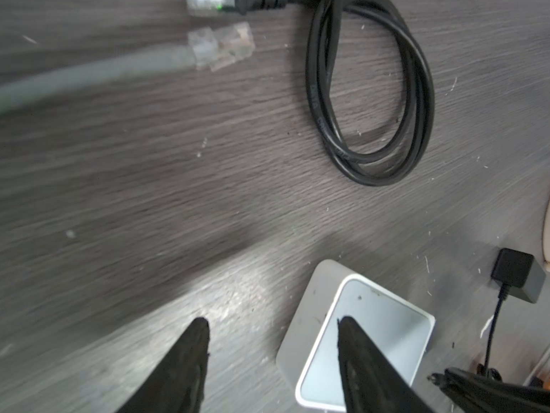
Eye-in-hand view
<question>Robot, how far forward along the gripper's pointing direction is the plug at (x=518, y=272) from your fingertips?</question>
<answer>about 11.9 centimeters</answer>
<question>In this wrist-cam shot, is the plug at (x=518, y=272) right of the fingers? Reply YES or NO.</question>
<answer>YES</answer>
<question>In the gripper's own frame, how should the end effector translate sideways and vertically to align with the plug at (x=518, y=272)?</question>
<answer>25.1 centimeters right, 8.6 centimeters down</answer>
